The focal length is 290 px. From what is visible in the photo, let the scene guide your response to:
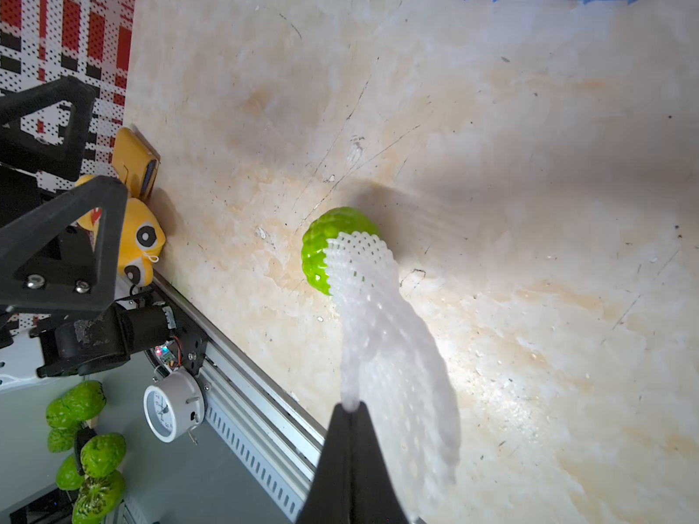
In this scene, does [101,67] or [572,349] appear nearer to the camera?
[572,349]

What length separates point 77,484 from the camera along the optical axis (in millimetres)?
664

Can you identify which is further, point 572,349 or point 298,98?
point 298,98

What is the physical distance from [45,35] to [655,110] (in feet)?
2.57

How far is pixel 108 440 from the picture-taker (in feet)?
1.90

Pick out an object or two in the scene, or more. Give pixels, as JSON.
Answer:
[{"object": "net", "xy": [392, 354]}, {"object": "fruit", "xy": [321, 243]}]

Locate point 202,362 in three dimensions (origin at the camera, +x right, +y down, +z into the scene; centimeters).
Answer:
(-22.6, 14.3, 44.7)

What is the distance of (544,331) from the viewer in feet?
0.72

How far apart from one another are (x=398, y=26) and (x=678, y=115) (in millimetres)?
206

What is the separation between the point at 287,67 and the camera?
0.33 m

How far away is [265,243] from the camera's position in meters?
0.36

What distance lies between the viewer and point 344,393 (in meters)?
0.10

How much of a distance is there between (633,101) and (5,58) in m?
0.78

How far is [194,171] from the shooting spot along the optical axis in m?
0.43

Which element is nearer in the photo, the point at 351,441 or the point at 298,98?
the point at 351,441

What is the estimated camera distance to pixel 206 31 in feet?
1.29

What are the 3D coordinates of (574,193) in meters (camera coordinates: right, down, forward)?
(0.155, -0.044, 0.205)

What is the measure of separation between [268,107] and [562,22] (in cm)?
28.2
